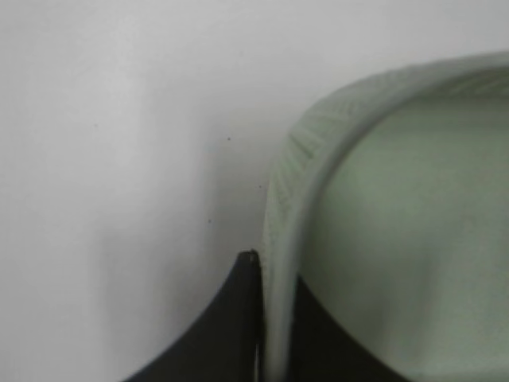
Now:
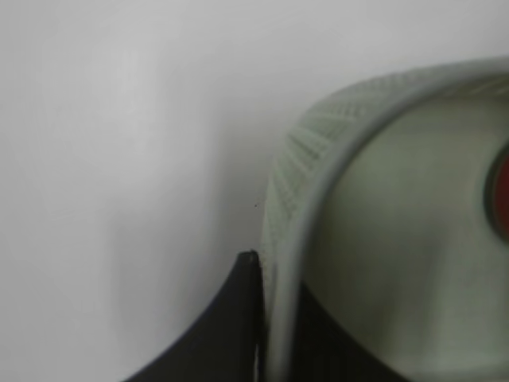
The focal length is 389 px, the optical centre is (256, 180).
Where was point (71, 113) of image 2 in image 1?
[29, 30]
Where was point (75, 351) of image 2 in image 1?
[44, 301]
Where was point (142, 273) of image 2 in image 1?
[115, 212]
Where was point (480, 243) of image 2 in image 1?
[479, 160]
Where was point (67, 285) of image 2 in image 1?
[32, 226]
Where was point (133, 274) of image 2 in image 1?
[104, 213]
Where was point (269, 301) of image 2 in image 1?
on the gripper
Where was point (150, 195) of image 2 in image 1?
[120, 124]
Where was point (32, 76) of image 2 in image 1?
out of view
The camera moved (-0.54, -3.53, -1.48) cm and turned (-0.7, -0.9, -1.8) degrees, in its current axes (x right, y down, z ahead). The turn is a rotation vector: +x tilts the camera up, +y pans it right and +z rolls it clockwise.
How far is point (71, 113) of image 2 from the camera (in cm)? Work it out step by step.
Same point in image 1: (29, 30)
Lens distortion: small
Without the rotation = (29, 30) rotated by (0.7, 0.9, 1.8) degrees = (41, 19)
Shift in y = 19 − 113 = -94 px
Pixels from centre = 19 − 180 = -161 px
Depth = (focal length × move down − pixels from centre × move ahead) / shift = (389 × (-3.53) − (-161) × (-1.48)) / (-94) = (-1373.17 − 238.28) / (-94) = -1611.45 / (-94) = 17.1 cm
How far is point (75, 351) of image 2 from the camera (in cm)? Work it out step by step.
Same point in image 1: (44, 301)
Lens distortion: small
Without the rotation = (44, 301) rotated by (0.7, 0.9, 1.8) degrees = (49, 288)
Shift in y = 288 − 351 = -63 px
Pixels from centre = 288 − 180 = 108 px
Depth = (focal length × move down − pixels from centre × move ahead) / shift = (389 × (-3.53) − 108 × (-1.48)) / (-63) = (-1373.17 − (-159.84)) / (-63) = -1213.33 / (-63) = 19.3 cm
